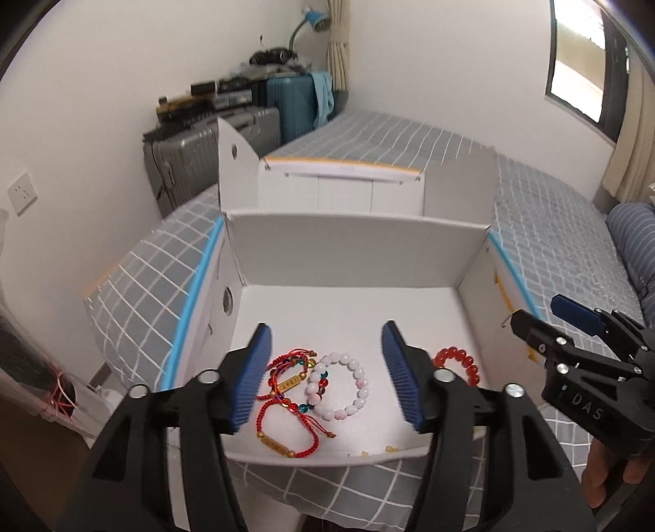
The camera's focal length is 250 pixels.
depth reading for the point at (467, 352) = 29 cm
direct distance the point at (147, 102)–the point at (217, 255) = 76 cm
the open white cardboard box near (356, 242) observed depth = 30 cm
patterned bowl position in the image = can't see any patterned bowl
